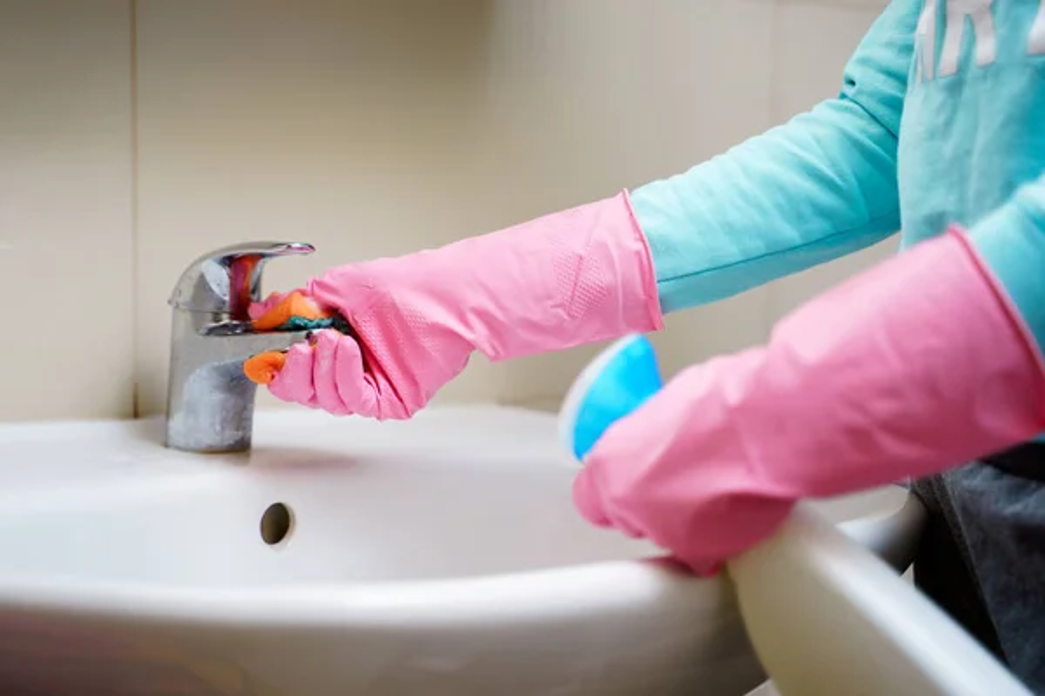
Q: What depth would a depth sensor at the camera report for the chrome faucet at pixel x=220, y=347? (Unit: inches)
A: 43.8 inches
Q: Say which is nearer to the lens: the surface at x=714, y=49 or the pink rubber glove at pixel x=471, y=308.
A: the pink rubber glove at pixel x=471, y=308
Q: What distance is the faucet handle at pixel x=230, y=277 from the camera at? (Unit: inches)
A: 43.8 inches
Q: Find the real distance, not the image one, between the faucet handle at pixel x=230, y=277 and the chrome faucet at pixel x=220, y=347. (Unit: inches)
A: 1.9 inches
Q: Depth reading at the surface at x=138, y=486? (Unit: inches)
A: 42.1 inches
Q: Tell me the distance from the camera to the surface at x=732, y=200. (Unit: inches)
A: 42.0 inches
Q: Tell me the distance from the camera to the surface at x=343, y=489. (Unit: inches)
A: 44.8 inches
